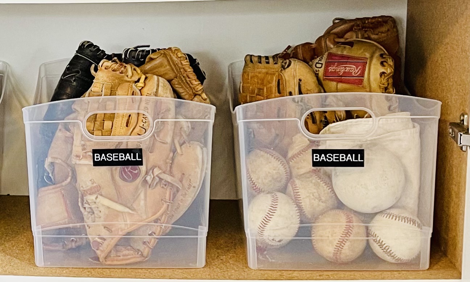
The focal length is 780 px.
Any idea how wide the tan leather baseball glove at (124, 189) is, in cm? Roughly 21.0 centimeters
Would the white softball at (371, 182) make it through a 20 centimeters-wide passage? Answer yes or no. Yes
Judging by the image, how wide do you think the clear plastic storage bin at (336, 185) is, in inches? Roughly 10.6 inches
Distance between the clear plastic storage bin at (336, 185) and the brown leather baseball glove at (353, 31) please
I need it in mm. Roughly 307 millimeters
